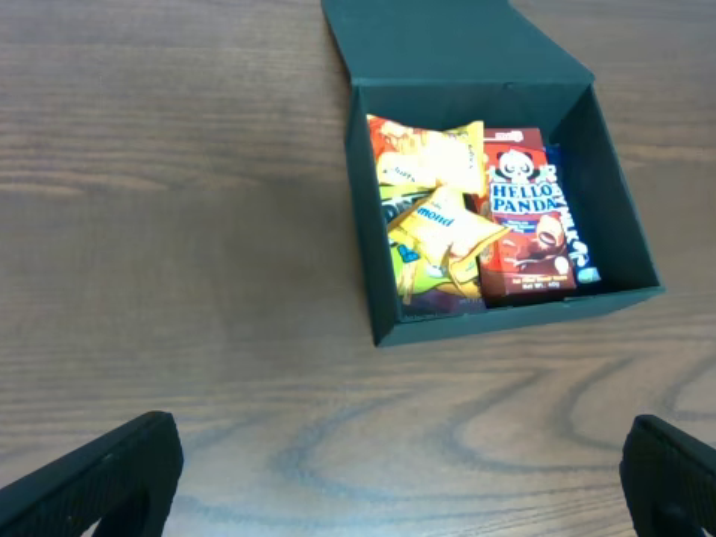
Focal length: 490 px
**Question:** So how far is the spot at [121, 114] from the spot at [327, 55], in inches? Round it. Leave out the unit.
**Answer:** 7

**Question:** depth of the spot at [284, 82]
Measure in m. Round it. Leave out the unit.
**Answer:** 0.44

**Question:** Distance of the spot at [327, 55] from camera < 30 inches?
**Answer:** yes

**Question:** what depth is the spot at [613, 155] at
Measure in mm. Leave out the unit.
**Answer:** 362

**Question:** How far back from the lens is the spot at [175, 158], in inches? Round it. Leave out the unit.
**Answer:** 16

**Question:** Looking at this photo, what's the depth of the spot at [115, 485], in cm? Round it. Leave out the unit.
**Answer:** 8

